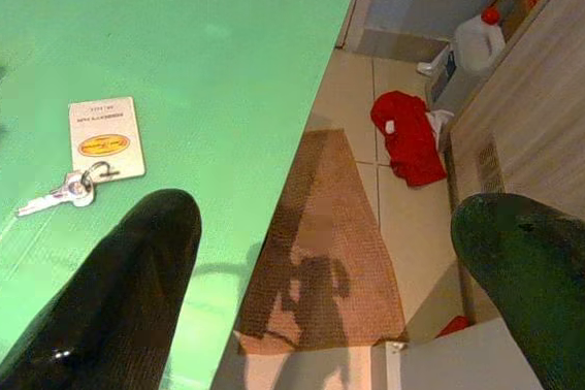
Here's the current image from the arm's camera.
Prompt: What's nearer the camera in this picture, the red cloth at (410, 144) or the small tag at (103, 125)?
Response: small tag

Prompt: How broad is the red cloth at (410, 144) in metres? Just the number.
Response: 0.112

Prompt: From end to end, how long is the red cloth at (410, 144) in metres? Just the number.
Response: 0.243

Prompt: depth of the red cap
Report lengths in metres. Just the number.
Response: 0.882

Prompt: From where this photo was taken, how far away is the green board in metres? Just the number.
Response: 0.404

